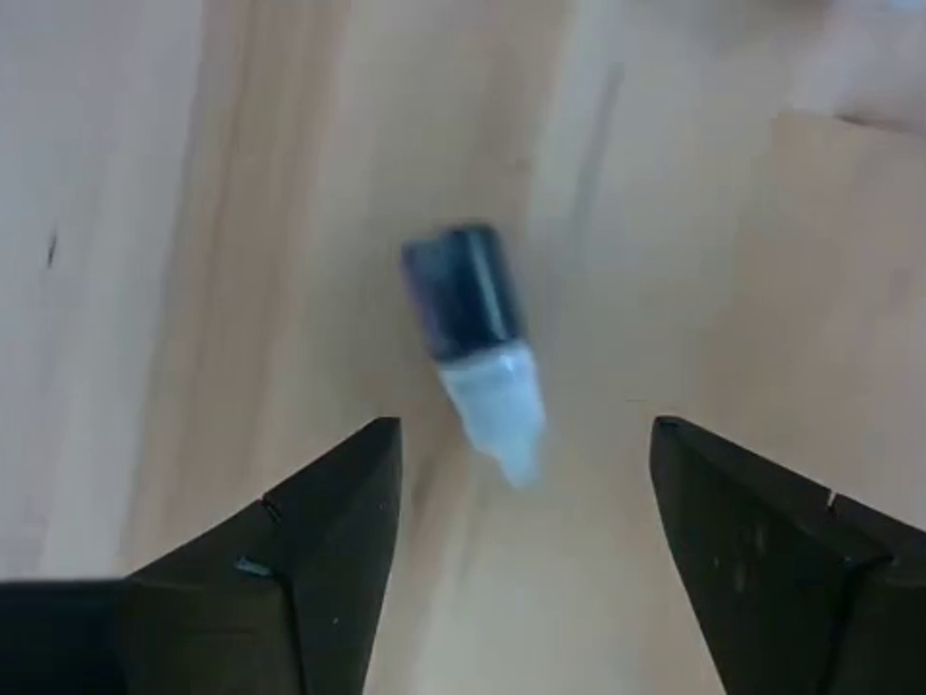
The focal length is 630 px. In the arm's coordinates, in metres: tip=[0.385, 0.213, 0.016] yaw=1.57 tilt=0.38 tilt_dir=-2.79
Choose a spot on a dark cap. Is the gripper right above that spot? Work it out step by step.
Dark cap: pixel (456, 271)
Spot straight below the gripper: (547, 440)
Error right in the picture: about -0.016 m
Error up in the picture: about 0.033 m
Picture right, in the arm's axes = (cos(yaw), sin(yaw)) = (cos(1.57), sin(1.57)) = (0.001, 1.000)
Picture up, in the arm's axes = (-sin(yaw), cos(yaw)) = (-1.000, 0.001)
Move = error right * picture right + error up * picture up = -0.016 * (0.001, 1.000) + 0.033 * (-1.000, 0.001) = (-0.033, -0.016) m
Goal = tip + move = (0.385, 0.213) + (-0.033, -0.016) = (0.352, 0.197) m
Length of the move = sqrt((-0.033)^2 + (-0.016)^2) = 0.037 m
Lined up (within 0.02 m)? 0.037 >= 0.02, so no
